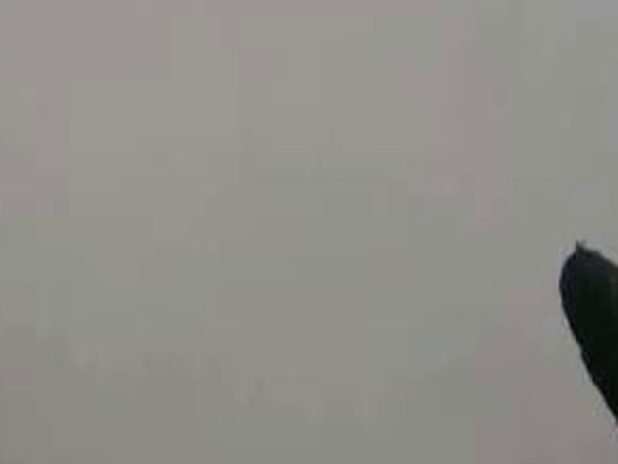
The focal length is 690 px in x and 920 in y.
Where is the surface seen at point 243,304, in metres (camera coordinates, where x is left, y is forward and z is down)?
(0.053, 0.541, 0.044)

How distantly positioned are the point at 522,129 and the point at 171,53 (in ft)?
0.830

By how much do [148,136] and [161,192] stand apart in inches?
1.38

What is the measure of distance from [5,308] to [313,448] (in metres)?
0.283

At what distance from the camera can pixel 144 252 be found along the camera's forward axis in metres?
0.547

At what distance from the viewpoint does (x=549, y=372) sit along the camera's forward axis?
1.692ft

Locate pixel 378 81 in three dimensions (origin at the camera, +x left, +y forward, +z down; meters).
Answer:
(-0.047, 0.501, -0.079)

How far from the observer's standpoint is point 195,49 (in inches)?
20.28

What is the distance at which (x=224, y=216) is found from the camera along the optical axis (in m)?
0.532

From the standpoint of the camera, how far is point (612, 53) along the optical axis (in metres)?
0.479

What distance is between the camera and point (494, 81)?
0.491m

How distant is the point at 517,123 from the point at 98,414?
37.6 cm

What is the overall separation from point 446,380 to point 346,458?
0.090 metres

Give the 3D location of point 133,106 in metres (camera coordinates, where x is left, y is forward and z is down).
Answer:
(0.139, 0.529, -0.074)

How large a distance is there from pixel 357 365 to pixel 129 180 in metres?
0.210

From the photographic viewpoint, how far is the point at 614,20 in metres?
0.476

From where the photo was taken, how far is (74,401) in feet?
1.895

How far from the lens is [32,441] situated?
0.591 m
